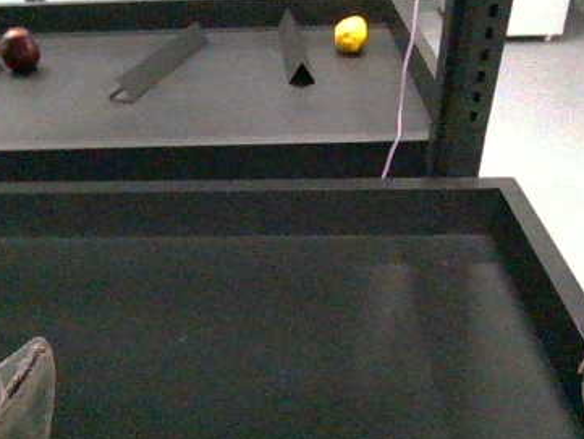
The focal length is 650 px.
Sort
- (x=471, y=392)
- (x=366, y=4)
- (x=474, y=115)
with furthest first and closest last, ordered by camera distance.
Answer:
1. (x=366, y=4)
2. (x=474, y=115)
3. (x=471, y=392)

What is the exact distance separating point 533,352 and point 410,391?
0.14m

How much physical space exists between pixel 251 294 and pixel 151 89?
614 millimetres

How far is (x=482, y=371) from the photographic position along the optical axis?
64.1 centimetres

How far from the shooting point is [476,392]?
0.62 metres

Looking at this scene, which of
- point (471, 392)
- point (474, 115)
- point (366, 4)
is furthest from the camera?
point (366, 4)

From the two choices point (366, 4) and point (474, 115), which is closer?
point (474, 115)

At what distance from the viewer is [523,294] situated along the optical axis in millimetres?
720

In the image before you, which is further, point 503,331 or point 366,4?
point 366,4

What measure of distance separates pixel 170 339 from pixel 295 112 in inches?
21.76

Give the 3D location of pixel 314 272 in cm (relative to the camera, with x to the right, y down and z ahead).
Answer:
(2.6, 6.3, 76.8)

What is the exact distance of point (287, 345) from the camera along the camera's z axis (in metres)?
0.67

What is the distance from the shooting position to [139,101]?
1162mm

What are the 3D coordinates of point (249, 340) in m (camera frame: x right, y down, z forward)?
(-0.044, 0.127, 0.672)

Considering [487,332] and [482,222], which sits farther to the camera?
[482,222]

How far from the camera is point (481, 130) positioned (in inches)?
31.12

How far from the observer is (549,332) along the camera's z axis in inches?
25.85

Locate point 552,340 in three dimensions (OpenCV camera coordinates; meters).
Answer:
(0.258, 0.121, 0.648)

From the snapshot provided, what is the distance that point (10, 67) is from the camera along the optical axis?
128.0 centimetres

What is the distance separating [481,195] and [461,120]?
0.312 ft

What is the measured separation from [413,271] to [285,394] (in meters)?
0.24

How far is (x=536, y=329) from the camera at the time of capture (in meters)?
0.69

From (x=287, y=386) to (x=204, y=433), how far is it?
0.306 feet
